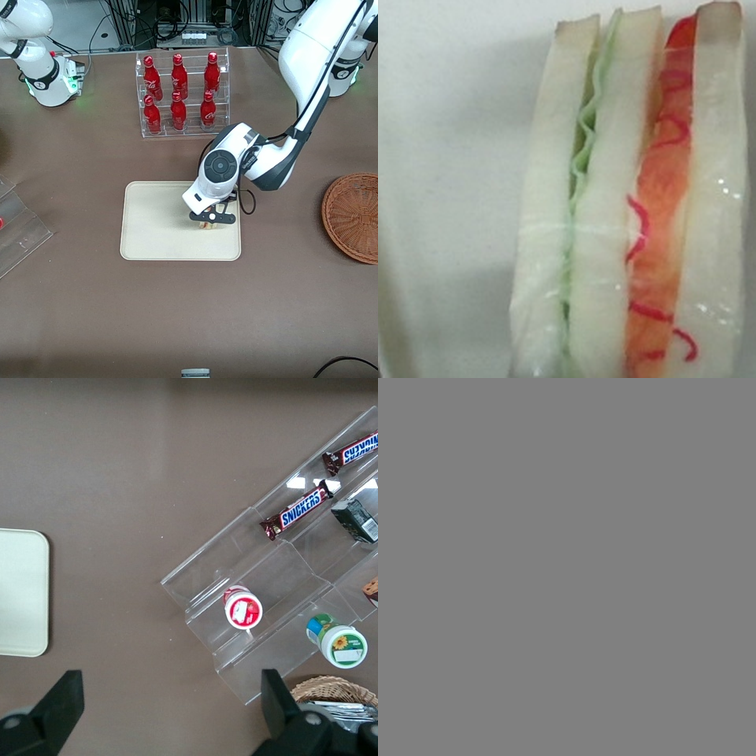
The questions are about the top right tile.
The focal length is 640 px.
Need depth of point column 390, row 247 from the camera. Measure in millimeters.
Approx. 231 mm
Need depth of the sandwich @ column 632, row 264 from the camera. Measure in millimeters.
Approx. 120 mm
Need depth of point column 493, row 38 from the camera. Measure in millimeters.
Approx. 202 mm
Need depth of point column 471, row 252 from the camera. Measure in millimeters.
Approx. 229 mm
